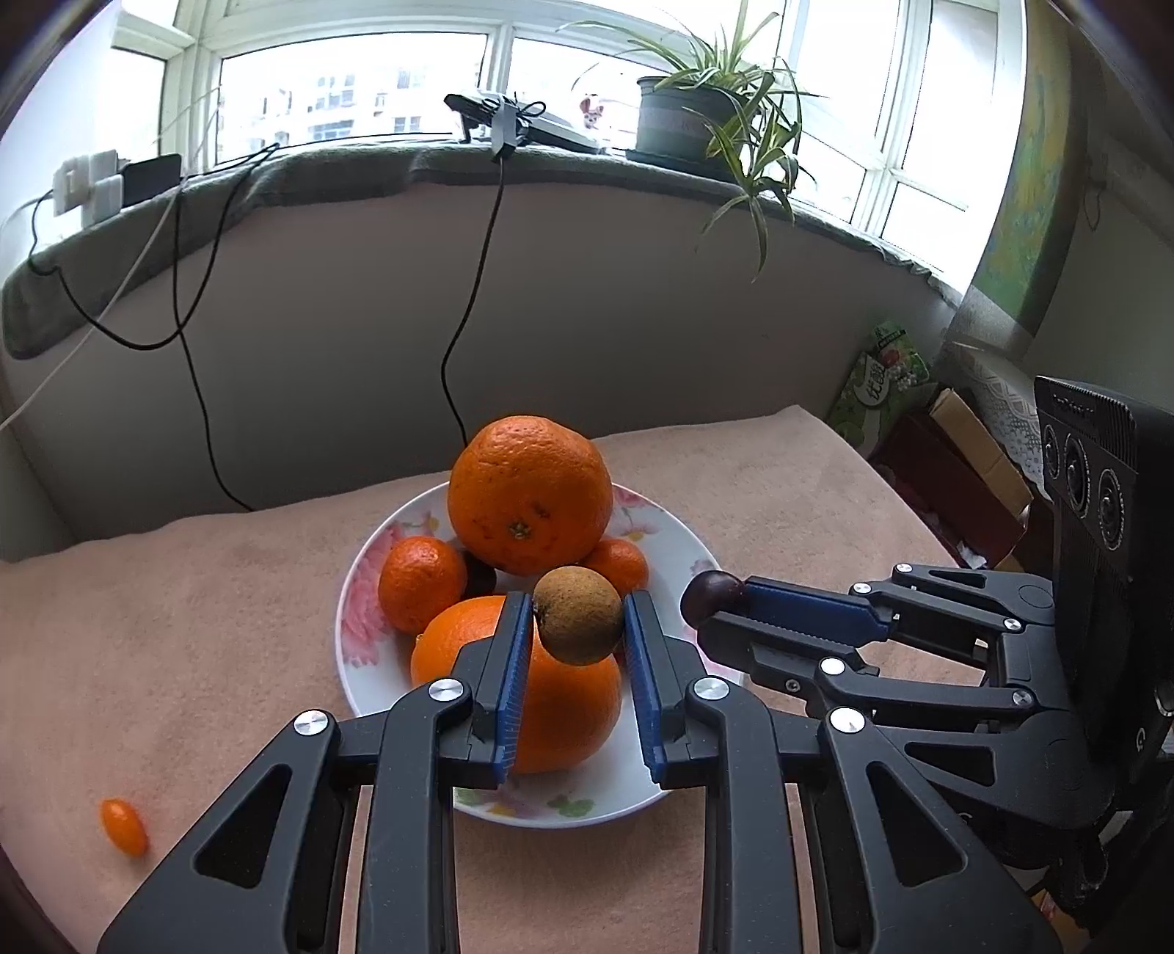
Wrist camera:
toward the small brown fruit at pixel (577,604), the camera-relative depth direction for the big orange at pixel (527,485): closer
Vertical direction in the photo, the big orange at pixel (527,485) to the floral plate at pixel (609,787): down.
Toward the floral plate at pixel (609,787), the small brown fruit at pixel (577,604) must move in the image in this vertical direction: down.
